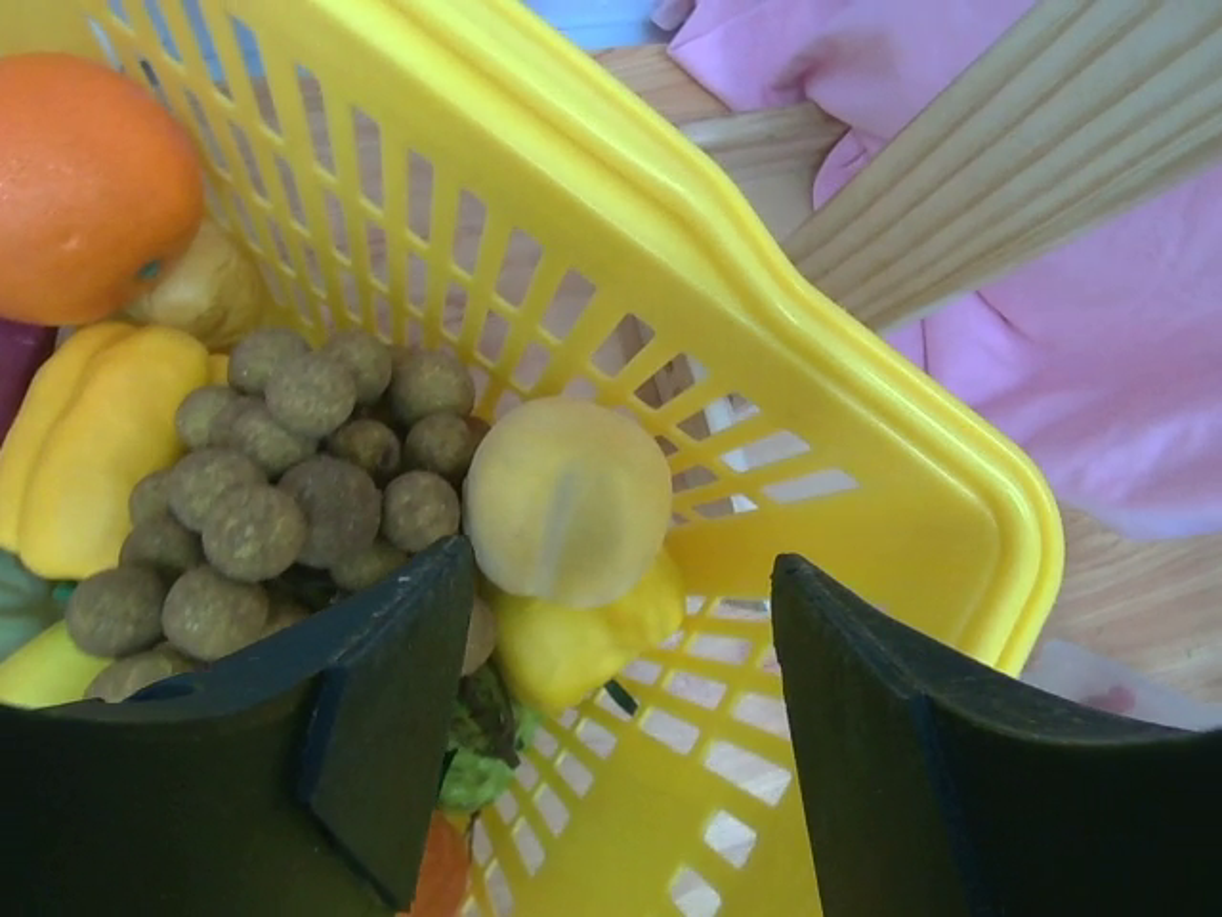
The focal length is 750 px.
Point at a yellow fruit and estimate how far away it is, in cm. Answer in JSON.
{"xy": [566, 491], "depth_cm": 19.7}
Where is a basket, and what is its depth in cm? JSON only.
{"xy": [472, 195], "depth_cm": 16.9}
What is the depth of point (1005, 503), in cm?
15.6
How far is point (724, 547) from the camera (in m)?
0.26
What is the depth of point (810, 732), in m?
0.11
